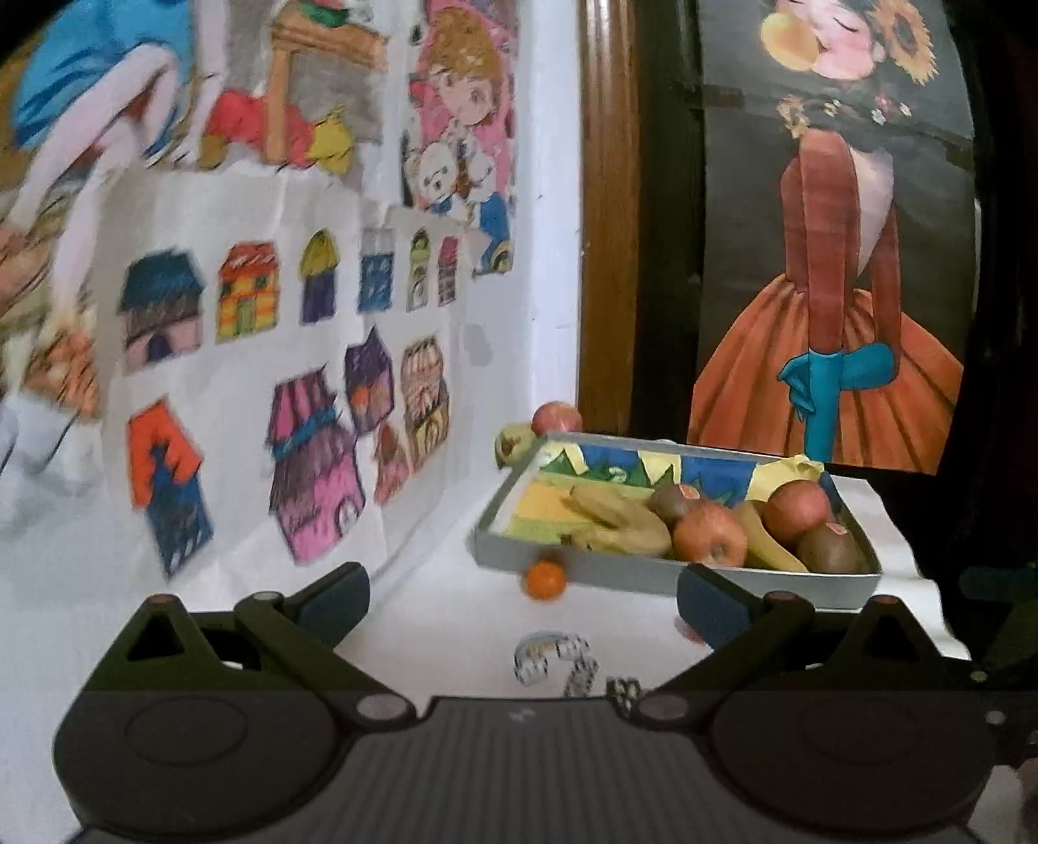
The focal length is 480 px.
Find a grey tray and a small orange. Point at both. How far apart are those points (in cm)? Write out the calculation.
Grey tray: at (628, 572), depth: about 35.5 cm
Small orange: at (545, 578), depth: about 35.0 cm
Gap across the image: about 6.4 cm
Depth gap = 35.5 - 35.0 = 0.5 cm
Total distance = sqrt(gap across the image^2 + depth gap^2) = sqrt(6.4^2 + 0.5^2) = 6.4 cm
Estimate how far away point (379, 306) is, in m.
0.309
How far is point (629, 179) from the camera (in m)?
0.544
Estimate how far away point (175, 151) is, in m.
0.136
